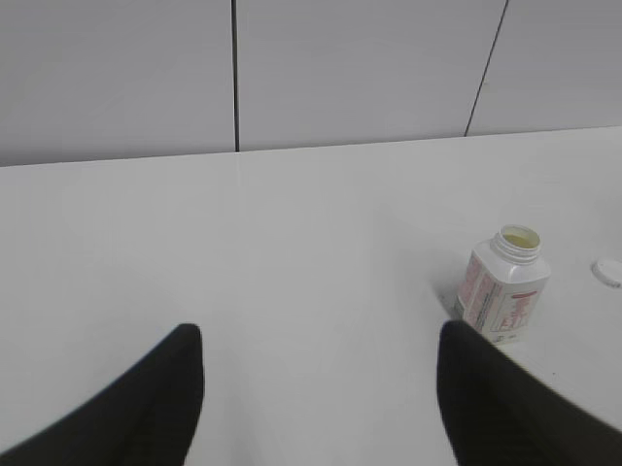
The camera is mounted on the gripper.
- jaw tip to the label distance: 338 millimeters.
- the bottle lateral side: Right.
